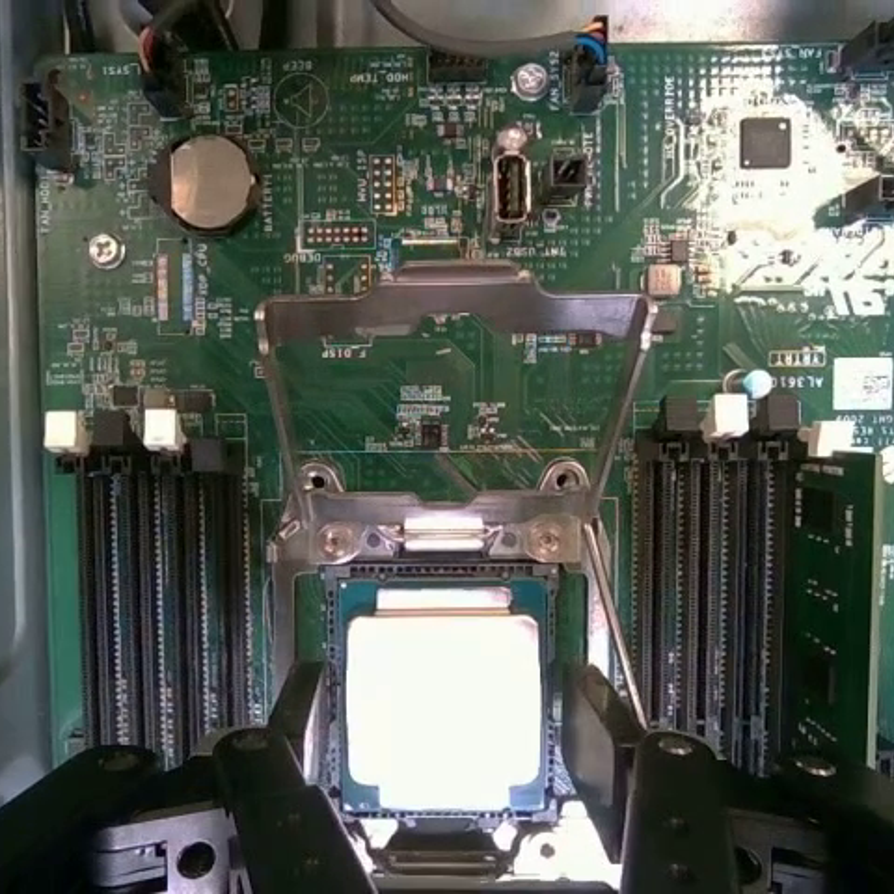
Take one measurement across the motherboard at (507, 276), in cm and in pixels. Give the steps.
True span ≈ 13.4 cm
Opposite edges: (507, 58), (507, 663)
Span in pixels = 663 - 58 = 605 px
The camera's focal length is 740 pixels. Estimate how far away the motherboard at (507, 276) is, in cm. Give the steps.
Distance from the camera = focal length · true span / span in pixels = 740 · 13.4 / 605 = 16.4 cm
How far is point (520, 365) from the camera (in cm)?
16.6
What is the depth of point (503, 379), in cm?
16.6
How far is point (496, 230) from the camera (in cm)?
16.1
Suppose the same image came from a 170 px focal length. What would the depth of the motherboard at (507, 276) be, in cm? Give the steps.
Distance from the camera = focal length · true span / span in pixels = 170 · 13.4 / 605 = 3.8 cm
